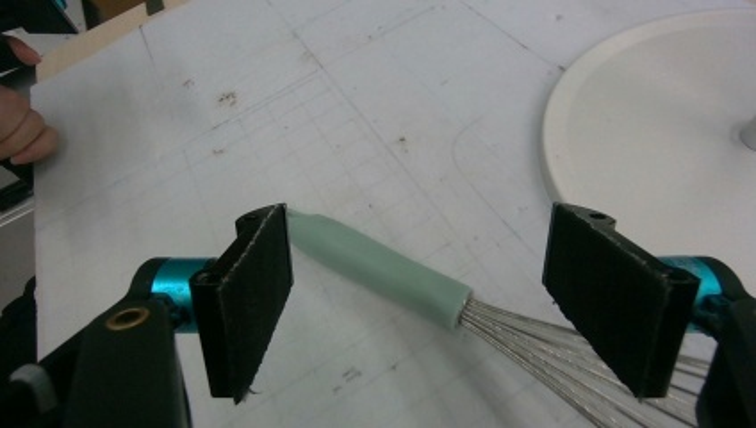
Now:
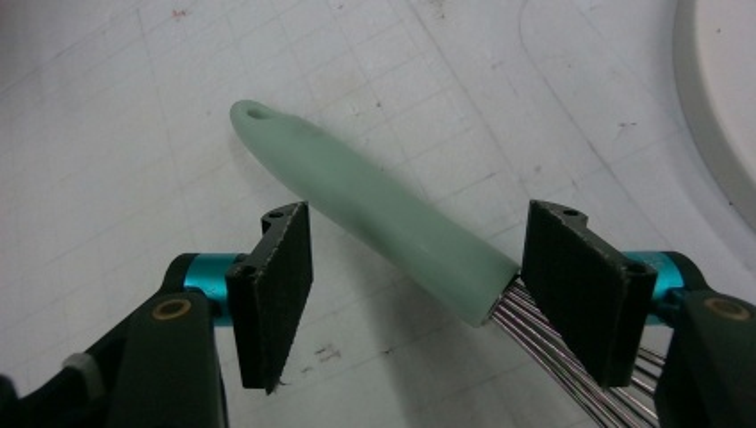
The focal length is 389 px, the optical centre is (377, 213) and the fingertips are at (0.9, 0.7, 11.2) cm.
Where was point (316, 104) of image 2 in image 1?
[327, 208]
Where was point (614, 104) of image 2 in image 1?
[513, 197]
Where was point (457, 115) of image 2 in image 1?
[422, 209]
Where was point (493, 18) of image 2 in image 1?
[436, 151]
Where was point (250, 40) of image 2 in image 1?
[274, 168]
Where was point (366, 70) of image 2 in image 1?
[359, 185]
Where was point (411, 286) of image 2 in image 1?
[406, 319]
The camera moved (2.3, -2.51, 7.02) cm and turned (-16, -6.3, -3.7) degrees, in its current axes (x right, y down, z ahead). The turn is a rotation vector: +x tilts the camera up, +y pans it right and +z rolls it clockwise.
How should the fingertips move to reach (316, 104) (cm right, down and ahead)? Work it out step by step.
Match in image 1: (327, 208)
Lens distortion: small
Corrected for the turn = (327, 208) rotated by (16, 6.3, 3.7) degrees = (373, 94)
Disparity in x = 373 - 316 = 57 px
Pixels from centre = 373 - 377 = -4 px
Depth = (focal length × move right - pixels from centre × move ahead) / disparity = (389 × 2.3 - (-4) × 7.02) / 57 = (894.7 - (-28.08)) / 57 = 922.78 / 57 = 16.2 cm
Right of the camera = (x - centre x) × depth / focal length = (316 - 377) × 16.2 / 389 = -2.5 cm
Down from the camera = (y - centre y) × depth / focal length = (104 - 213) × 16.2 / 389 = -4.5 cm
Offset = (right, down, depth) - fingertips = (-2.5, -4.5, 16.2) - (0.9, 0.7, 11.2) = (-3.4, -5.2, 5.0) cm
Between the fingers? no
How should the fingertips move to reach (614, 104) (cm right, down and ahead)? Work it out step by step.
Match in image 1: (513, 197)
Lens distortion: small
Corrected for the turn = (513, 197) rotated by (16, 6.3, 3.7) degrees = (576, 92)
Disparity in x = 576 - 614 = -38 px
Pixels from centre = 576 - 377 = 199 px
Depth = (focal length × move right - pixels from centre × move ahead) / disparity = (389 × 2.3 - 199 × 7.02) / (-38) = (894.7 - 1396.98) / (-38) = -502.28 / (-38) = 13.2 cm
Right of the camera = (x - centre x) × depth / focal length = (614 - 377) × 13.2 / 389 = 8.0 cm
Down from the camera = (y - centre y) × depth / focal length = (104 - 213) × 13.2 / 389 = -3.7 cm
Offset = (right, down, depth) - fingertips = (8.0, -3.7, 13.2) - (0.9, 0.7, 11.2) = (7.1, -4.4, 2.0) cm
Between the fingers? no
